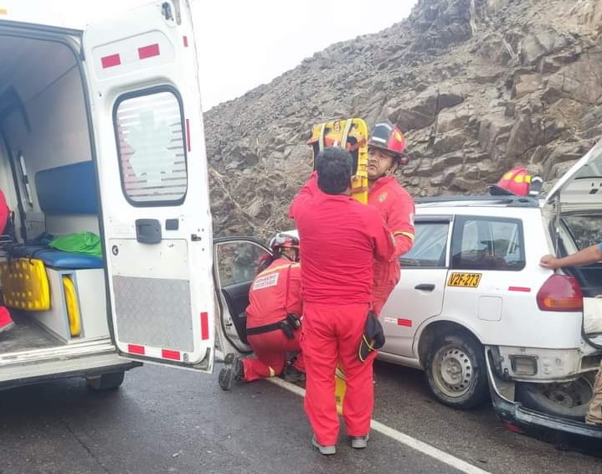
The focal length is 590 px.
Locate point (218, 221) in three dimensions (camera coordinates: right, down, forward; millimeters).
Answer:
(-2568, -480, 18219)

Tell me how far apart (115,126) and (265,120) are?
24671 millimetres

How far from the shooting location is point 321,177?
3744mm

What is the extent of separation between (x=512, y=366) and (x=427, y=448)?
82 centimetres

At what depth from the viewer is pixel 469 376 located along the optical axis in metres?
4.48

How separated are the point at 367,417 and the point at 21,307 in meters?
3.54

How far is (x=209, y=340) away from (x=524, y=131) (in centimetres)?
1245

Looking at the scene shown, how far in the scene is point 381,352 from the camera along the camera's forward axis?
520 cm

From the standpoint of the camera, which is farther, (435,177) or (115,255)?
(435,177)

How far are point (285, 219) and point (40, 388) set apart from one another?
11467mm

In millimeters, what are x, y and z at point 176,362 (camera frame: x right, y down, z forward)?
(-834, 837, 3932)

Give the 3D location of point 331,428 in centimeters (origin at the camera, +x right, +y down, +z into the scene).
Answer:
(20, 124, 380)

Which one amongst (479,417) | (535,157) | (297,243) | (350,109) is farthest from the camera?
(350,109)

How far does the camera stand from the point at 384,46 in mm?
28062

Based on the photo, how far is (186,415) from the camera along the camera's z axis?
180 inches

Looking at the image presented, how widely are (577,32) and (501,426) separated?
14850 mm

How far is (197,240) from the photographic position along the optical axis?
379cm

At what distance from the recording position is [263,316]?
494 centimetres

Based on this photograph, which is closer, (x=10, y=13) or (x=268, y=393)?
(x=10, y=13)

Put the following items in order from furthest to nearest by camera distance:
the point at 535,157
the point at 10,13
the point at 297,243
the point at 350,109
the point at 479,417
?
the point at 350,109
the point at 535,157
the point at 297,243
the point at 479,417
the point at 10,13

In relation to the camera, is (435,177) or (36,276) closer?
(36,276)

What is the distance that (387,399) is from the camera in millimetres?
4926

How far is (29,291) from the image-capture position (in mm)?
5266
